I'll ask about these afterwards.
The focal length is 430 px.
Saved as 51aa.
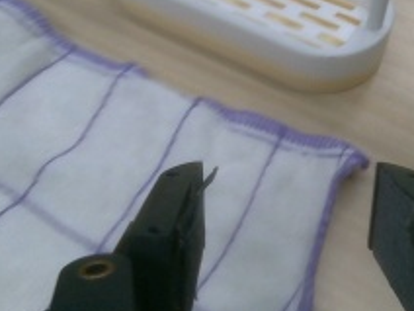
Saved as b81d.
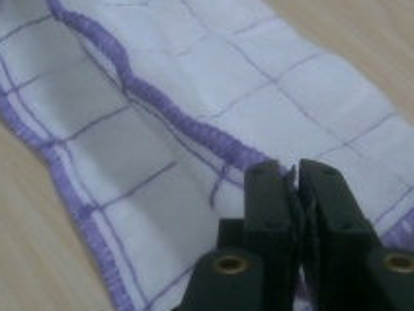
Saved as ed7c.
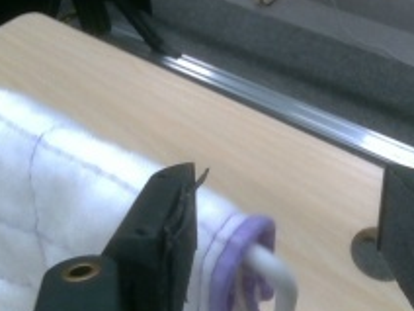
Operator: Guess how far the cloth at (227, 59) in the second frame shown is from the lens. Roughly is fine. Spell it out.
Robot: twenty-two centimetres
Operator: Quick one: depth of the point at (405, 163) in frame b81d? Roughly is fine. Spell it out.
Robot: seventeen centimetres
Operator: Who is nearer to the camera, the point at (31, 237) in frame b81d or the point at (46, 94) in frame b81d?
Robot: the point at (31, 237) in frame b81d
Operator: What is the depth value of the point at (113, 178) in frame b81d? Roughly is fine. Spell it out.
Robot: nineteen centimetres
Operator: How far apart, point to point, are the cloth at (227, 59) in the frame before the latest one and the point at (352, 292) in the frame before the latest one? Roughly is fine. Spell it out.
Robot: sixteen centimetres
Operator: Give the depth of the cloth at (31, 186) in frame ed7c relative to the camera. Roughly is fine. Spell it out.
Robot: seventeen centimetres
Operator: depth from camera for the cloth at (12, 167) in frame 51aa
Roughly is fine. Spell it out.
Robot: twenty-one centimetres
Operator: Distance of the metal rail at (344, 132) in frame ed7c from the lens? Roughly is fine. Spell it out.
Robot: one hundred twenty-five centimetres
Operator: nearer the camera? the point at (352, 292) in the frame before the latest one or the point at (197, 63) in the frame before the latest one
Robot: the point at (352, 292) in the frame before the latest one
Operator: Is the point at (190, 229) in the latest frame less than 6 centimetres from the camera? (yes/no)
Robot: no
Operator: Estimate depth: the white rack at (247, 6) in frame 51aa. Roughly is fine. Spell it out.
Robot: twenty-three centimetres
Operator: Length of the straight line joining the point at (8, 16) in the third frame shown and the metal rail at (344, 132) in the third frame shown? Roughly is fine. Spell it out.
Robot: one hundred seven centimetres
